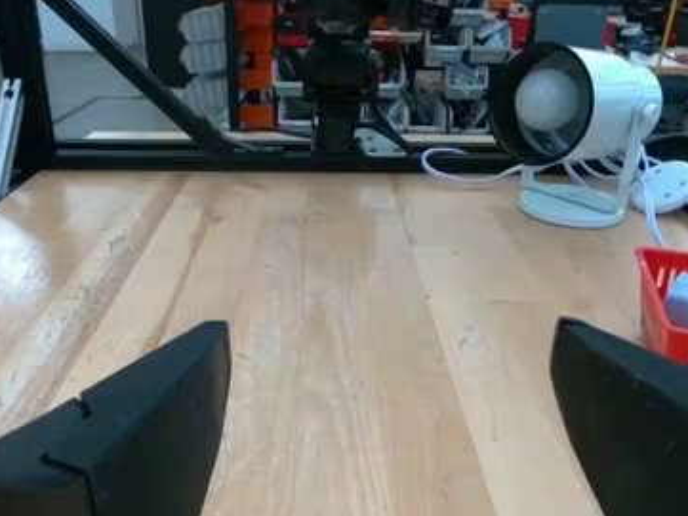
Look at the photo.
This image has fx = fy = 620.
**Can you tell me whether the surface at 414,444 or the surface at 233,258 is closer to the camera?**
the surface at 414,444

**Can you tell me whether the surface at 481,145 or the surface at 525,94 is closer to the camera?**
the surface at 525,94

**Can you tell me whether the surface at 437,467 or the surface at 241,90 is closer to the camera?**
the surface at 437,467

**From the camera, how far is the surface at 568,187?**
about 64.1 centimetres

